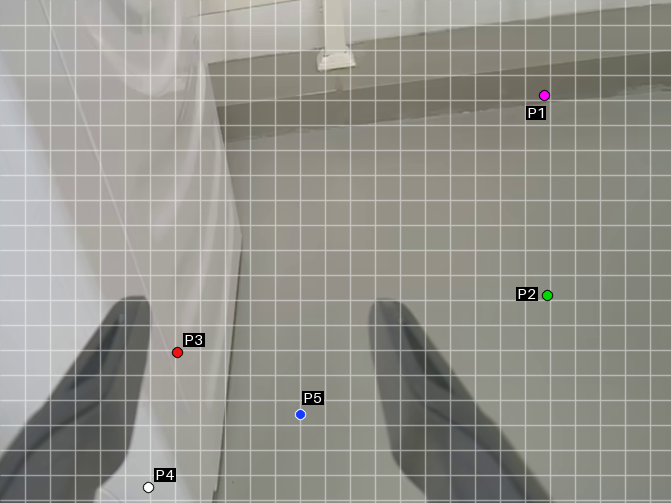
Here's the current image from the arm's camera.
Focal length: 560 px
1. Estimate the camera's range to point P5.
About 54.7 cm
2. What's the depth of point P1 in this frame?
About 103.8 cm
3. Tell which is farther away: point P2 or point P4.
Point P2
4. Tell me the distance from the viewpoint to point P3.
About 39.7 cm
